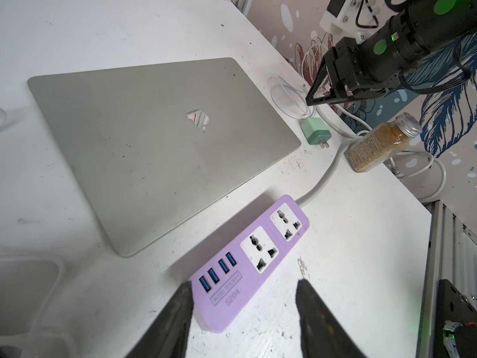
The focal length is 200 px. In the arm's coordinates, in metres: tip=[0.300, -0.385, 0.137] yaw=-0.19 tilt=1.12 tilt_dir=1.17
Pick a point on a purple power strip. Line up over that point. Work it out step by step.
Purple power strip: at (227, 281)
Where the gripper would land: (198, 303)
Error right in the image ≈ 0.024 m
Error up in the image ≈ 0.016 m
Image right, in the arm's axes = (cos(yaw), sin(yaw)) = (cos(-0.19), sin(-0.19)) = (0.982, -0.189)
Image up, in the arm's axes = (-sin(yaw), cos(yaw)) = (0.189, 0.982)
Move = error right × image right + error up × image up = 0.024 × (0.982, -0.189) + 0.016 × (0.189, 0.982) = (0.027, 0.011) m
Goal = tip + move = (0.300, -0.385) + (0.027, 0.011) = (0.327, -0.374) m
Length of the move = √(0.027² + 0.011²) = 0.029 m
Lined up already (within 0.02 m)? 0.029 ≥ 0.02, so no
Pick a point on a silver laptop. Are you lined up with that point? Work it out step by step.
Silver laptop: at (165, 133)
Where the gripper would land: (198, 303)
Error right in the image ≈ -0.060 m
Error up in the image ≈ 0.168 m
Image right, in the arm's axes = (cos(yaw), sin(yaw)) = (cos(-0.19), sin(-0.19)) = (0.982, -0.189)
Image up, in the arm's axes = (-sin(yaw), cos(yaw)) = (0.189, 0.982)
Move = error right × image right + error up × image up = -0.060 × (0.982, -0.189) + 0.168 × (0.189, 0.982) = (-0.027, 0.176) m
Goal = tip + move = (0.300, -0.385) + (-0.027, 0.176) = (0.273, -0.209) m
Length of the move = √((-0.027)² + 0.176²) = 0.178 m
Lined up (within 0.02 m)? 0.178 ≥ 0.02, so no
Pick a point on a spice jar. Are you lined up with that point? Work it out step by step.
Spice jar: at (390, 137)
Where the gripper would land: (198, 303)
Error right in the image ≈ 0.285 m
Error up in the image ≈ 0.230 m
Image right, in the arm's axes = (cos(yaw), sin(yaw)) = (cos(-0.19), sin(-0.19)) = (0.982, -0.189)
Image up, in the arm's axes = (-sin(yaw), cos(yaw)) = (0.189, 0.982)
Move = error right × image right + error up × image up = 0.285 × (0.982, -0.189) + 0.230 × (0.189, 0.982) = (0.323, 0.172) m
Goal = tip + move = (0.300, -0.385) + (0.323, 0.172) = (0.623, -0.213) m
Length of the move = √(0.323² + 0.172²) = 0.366 m
Lined up (within 0.02 m)? 0.366 ≥ 0.02, so no
